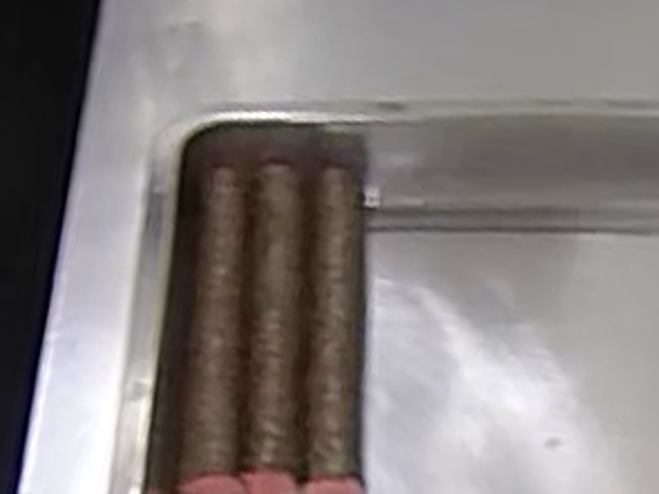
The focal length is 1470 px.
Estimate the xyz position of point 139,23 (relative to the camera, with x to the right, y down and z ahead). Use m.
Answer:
(-0.121, -0.142, 0.941)

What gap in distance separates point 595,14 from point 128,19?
14.43 inches

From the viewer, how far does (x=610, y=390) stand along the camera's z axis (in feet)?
2.262

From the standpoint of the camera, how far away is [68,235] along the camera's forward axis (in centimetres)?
78.0

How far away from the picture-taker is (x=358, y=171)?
784mm

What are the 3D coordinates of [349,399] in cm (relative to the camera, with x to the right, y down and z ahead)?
(0.9, 7.1, 68.3)

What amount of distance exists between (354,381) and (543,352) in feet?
0.300

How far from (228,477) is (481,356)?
0.470ft

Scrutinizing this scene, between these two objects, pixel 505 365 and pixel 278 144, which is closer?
pixel 505 365

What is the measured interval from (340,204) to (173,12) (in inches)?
9.77

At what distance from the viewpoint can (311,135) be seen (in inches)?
30.66

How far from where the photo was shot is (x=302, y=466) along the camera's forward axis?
0.642m

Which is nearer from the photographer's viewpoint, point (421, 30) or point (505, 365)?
point (505, 365)

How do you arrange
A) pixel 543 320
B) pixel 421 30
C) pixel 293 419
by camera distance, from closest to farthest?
pixel 293 419
pixel 543 320
pixel 421 30

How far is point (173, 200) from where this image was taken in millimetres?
759

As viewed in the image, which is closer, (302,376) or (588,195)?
(302,376)

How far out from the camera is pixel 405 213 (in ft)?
2.562

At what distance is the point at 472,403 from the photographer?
27.04 inches

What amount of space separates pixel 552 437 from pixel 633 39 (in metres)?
0.520

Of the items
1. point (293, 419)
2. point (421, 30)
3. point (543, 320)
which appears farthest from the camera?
point (421, 30)

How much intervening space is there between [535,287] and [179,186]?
18.8 centimetres

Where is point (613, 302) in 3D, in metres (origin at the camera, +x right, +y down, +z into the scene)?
(0.137, 0.027, 0.725)

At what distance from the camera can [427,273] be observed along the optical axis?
0.750m
